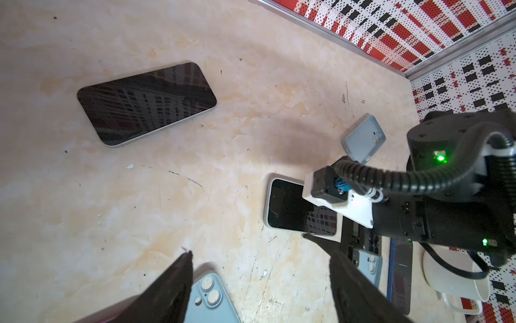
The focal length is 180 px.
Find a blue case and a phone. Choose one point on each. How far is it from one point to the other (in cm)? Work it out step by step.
Blue case: pixel (221, 312), depth ~ 22.7 cm
Phone: pixel (129, 106), depth ~ 21.9 cm
Difference across the image ~ 26.1 cm
Depth difference = 22.7 - 21.9 = 0.8 cm
Total distance = sqrt(difference across the image**2 + depth difference**2) = sqrt(26.1**2 + 0.8**2) = 26.1 cm
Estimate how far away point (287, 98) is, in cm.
34.9
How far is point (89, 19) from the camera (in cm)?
22.4
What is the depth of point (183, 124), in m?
0.252
